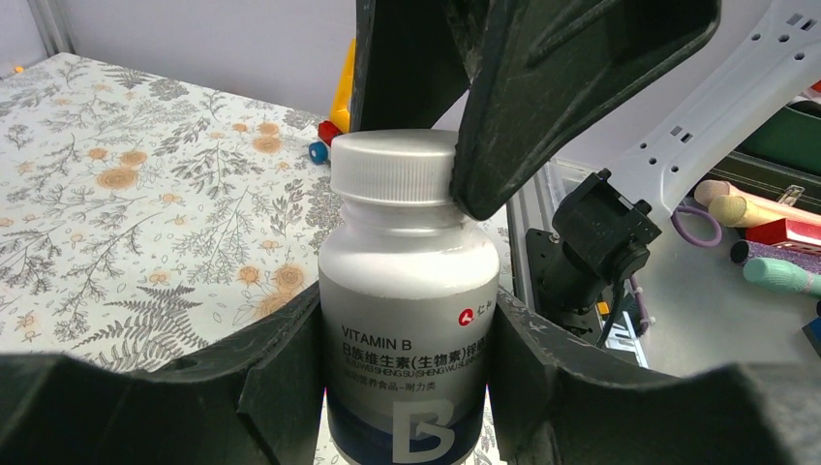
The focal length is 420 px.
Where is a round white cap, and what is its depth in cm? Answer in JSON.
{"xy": [391, 164], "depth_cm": 9.1}
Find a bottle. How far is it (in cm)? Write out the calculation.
Pixel: (409, 257)
Endpoints: (320, 297), (495, 297)
Size in pixels = 495 - 320 = 175 px
True size: about 4.5 cm
Distance = focal length * true size / size in pixels = 420 * 4.5 / 175 = 10.8 cm
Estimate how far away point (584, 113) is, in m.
0.102
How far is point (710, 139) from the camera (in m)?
0.336
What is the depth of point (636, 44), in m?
0.102
